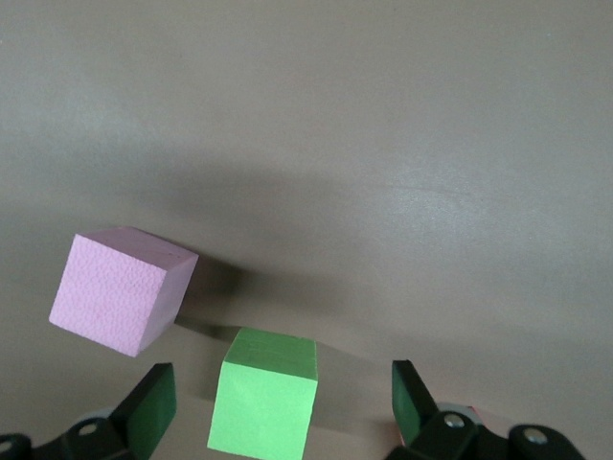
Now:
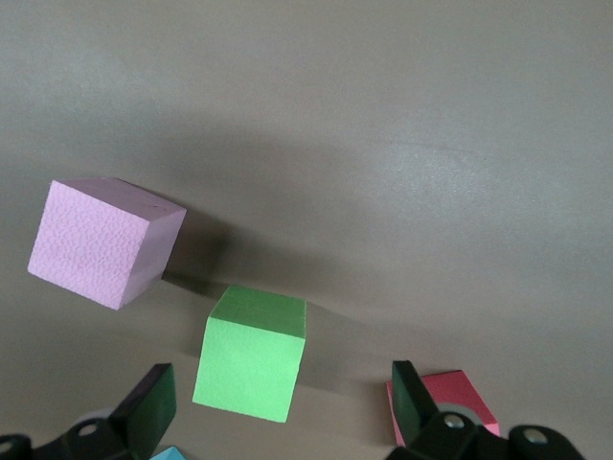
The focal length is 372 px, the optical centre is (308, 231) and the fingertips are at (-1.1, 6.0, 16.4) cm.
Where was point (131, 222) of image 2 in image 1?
[149, 272]
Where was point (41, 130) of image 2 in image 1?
[62, 184]
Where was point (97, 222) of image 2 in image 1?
[116, 273]
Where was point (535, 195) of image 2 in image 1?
[532, 232]
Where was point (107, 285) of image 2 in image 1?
[125, 332]
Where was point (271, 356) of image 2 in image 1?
[284, 398]
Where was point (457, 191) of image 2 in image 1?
[457, 231]
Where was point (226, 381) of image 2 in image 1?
[240, 426]
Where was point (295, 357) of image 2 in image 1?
[308, 400]
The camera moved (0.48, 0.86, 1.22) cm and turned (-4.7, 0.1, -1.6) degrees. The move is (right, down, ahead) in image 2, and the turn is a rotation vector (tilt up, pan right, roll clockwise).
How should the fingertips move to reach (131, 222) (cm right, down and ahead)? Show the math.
Match in image 1: (149, 272)
Lens distortion: small
With the camera's turn undone = (149, 272) rotated by (4.7, -0.1, 1.6) degrees = (148, 237)
Shift in x = 148 − 131 = 17 px
Pixels from centre = 148 − 308 = -160 px
Depth = (focal length × move right − pixels from centre × move ahead) / shift = (372 × 0.48 − (-160) × 1.22) / 17 = (178.56 − (-195.2)) / 17 = 373.76 / 17 = 22.0 cm
Right of the camera = (x − centre x) × depth / focal length = (131 − 308) × 22.0 / 372 = -10.5 cm
Down from the camera = (y − centre y) × depth / focal length = (222 − 231) × 22.0 / 372 = -0.5 cm
From the fingertips = (right, down, depth) − fingertips = (-10.5, -0.5, 22.0) − (-1.1, 6.0, 16.4) = (-9.4, -6.5, 5.6) cm
Between the fingers? no
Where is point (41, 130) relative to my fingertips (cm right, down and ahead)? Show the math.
Match in image 1: (62, 184)
Lens distortion: small
With the camera's turn undone = (62, 184) rotated by (4.7, -0.1, 1.6) degrees = (59, 146)
Shift in x = 59 − 41 = 18 px
Pixels from centre = 59 − 308 = -249 px
Depth = (focal length × move right − pixels from centre × move ahead) / shift = (372 × 0.48 − (-249) × 1.22) / 18 = (178.56 − (-303.78)) / 18 = 482.34 / 18 = 26.8 cm
Right of the camera ≈ -19.5 cm
Down from the camera ≈ -7.4 cm
From the fingertips = (right, down, depth) − fingertips = (-19.5, -7.4, 26.8) − (-1.1, 6.0, 16.4) = (-18.4, -13.4, 10.4) cm
Between the fingers? no
